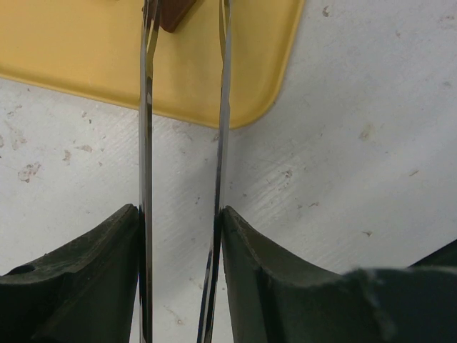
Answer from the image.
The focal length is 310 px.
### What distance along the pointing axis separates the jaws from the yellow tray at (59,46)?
12 centimeters

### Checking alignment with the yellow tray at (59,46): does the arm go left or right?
Left

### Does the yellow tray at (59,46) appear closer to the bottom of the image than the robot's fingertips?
No

